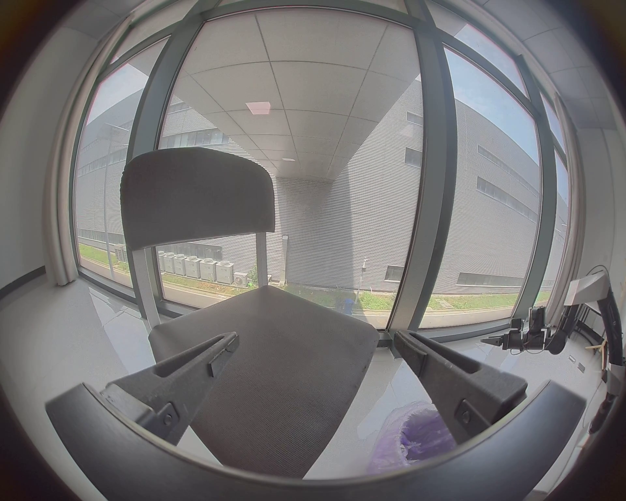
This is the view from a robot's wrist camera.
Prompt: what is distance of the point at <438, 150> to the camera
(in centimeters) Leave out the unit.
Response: 55

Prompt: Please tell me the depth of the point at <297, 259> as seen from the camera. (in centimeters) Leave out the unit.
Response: 78

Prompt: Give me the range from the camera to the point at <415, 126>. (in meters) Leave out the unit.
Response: 0.60

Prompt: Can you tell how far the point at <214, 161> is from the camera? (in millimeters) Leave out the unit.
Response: 309

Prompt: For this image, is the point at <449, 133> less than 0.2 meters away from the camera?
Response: no

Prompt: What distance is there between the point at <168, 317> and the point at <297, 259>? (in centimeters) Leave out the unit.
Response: 84

